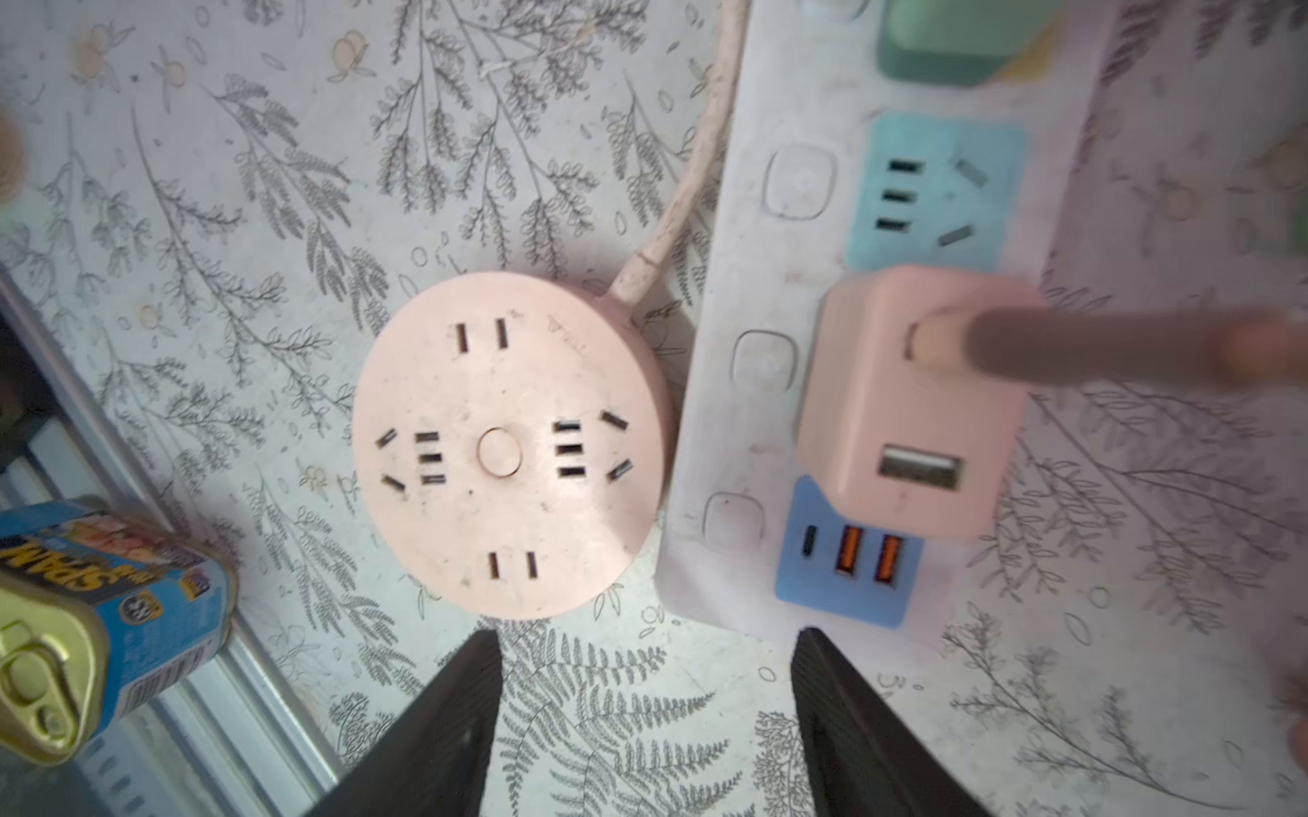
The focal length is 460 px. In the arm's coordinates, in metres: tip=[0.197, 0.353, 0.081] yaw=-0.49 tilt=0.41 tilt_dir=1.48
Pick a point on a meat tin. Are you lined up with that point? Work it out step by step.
Meat tin: pixel (105, 616)
Spot straight below the gripper: (662, 573)
Error right in the image ≈ -0.190 m
Error up in the image ≈ -0.026 m
Image right, in the arm's axes = (cos(yaw), sin(yaw)) = (cos(-0.49), sin(-0.49)) = (0.882, -0.471)
Image up, in the arm's axes = (-sin(yaw), cos(yaw)) = (0.471, 0.882)
Move = error right * image right + error up * image up = -0.190 * (0.882, -0.471) + (-0.026) * (0.471, 0.882) = (-0.180, 0.067) m
Target = tip + move = (0.197, 0.353) + (-0.180, 0.067) = (0.017, 0.420) m
Distance to move = sqrt((-0.180)^2 + 0.067^2) = 0.192 m
Lined up (within 0.02 m)? 0.192 >= 0.02, so no
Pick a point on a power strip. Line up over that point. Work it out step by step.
Power strip: pixel (750, 282)
Spot straight below the gripper: (662, 573)
Error right in the image ≈ 0.023 m
Error up in the image ≈ 0.076 m
Image right, in the arm's axes = (cos(yaw), sin(yaw)) = (cos(-0.49), sin(-0.49)) = (0.882, -0.471)
Image up, in the arm's axes = (-sin(yaw), cos(yaw)) = (0.471, 0.882)
Move = error right * image right + error up * image up = 0.023 * (0.882, -0.471) + 0.076 * (0.471, 0.882) = (0.056, 0.056) m
Target = tip + move = (0.197, 0.353) + (0.056, 0.056) = (0.253, 0.409) m
Distance to move = sqrt(0.056^2 + 0.056^2) = 0.079 m
Lined up to begin with (within 0.02 m)? 0.079 >= 0.02, so no
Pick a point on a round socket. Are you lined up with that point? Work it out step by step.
Round socket: pixel (509, 446)
Spot straight below the gripper: (662, 573)
Error right in the image ≈ -0.046 m
Error up in the image ≈ 0.032 m
Image right, in the arm's axes = (cos(yaw), sin(yaw)) = (cos(-0.49), sin(-0.49)) = (0.882, -0.471)
Image up, in the arm's axes = (-sin(yaw), cos(yaw)) = (0.471, 0.882)
Move = error right * image right + error up * image up = -0.046 * (0.882, -0.471) + 0.032 * (0.471, 0.882) = (-0.025, 0.050) m
Target = tip + move = (0.197, 0.353) + (-0.025, 0.050) = (0.172, 0.403) m
Distance to move = sqrt((-0.025)^2 + 0.050^2) = 0.056 m
Lined up (within 0.02 m)? 0.056 >= 0.02, so no
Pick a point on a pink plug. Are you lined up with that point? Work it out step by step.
Pink plug: pixel (912, 410)
Spot straight below the gripper: (662, 573)
Error right in the image ≈ 0.045 m
Error up in the image ≈ 0.050 m
Image right, in the arm's axes = (cos(yaw), sin(yaw)) = (cos(-0.49), sin(-0.49)) = (0.882, -0.471)
Image up, in the arm's axes = (-sin(yaw), cos(yaw)) = (0.471, 0.882)
Move = error right * image right + error up * image up = 0.045 * (0.882, -0.471) + 0.050 * (0.471, 0.882) = (0.063, 0.023) m
Target = tip + move = (0.197, 0.353) + (0.063, 0.023) = (0.260, 0.376) m
Distance to move = sqrt(0.063^2 + 0.023^2) = 0.067 m
Lined up (within 0.02 m)? 0.067 >= 0.02, so no
